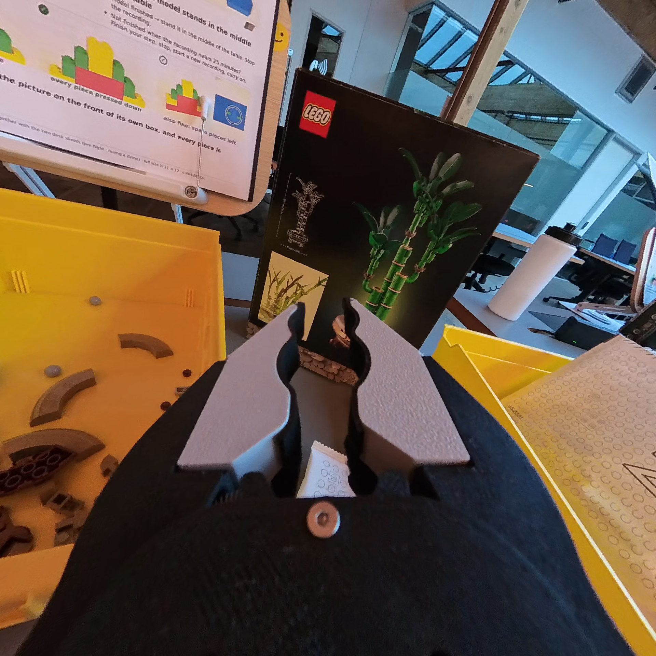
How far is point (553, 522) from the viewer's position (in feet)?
0.175

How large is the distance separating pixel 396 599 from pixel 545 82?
18.708 feet

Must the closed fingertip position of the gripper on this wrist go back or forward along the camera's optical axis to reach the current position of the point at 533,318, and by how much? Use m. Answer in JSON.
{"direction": "forward", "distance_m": 0.571}

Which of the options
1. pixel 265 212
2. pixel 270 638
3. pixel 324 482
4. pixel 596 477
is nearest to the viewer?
pixel 270 638

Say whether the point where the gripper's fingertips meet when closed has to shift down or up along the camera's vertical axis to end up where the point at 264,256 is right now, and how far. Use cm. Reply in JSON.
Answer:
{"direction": "up", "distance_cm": 6.1}

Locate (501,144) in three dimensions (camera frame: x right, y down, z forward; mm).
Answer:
(123, -131, 196)

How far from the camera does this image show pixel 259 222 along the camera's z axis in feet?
9.307

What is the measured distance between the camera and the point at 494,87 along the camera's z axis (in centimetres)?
370.3

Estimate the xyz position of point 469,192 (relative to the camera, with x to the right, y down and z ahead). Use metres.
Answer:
(0.110, -0.106, 0.214)

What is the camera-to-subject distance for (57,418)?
0.666 feet

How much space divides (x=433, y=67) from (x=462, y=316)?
181.93 inches

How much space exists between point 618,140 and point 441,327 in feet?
22.220

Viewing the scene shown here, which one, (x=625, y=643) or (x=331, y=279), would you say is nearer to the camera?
(x=625, y=643)

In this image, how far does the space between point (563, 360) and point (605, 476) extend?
144 mm

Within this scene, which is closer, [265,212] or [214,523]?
[214,523]

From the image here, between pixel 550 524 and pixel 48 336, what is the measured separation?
0.365 meters

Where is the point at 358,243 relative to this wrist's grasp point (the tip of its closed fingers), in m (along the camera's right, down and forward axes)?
(0.030, -0.064, 0.099)

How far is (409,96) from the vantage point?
3.595m

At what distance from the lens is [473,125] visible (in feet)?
12.467

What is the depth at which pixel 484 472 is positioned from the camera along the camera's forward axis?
6.2cm

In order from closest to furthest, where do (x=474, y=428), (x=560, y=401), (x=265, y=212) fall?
(x=474, y=428)
(x=560, y=401)
(x=265, y=212)

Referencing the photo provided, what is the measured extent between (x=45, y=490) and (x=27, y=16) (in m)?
0.366

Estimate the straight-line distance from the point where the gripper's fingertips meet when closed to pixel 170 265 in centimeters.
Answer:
25.3

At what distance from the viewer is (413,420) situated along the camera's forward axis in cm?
7.3

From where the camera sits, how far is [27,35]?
0.749 feet

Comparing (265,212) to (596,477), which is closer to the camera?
(596,477)

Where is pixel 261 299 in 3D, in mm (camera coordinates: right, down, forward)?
(-75, -32, 310)
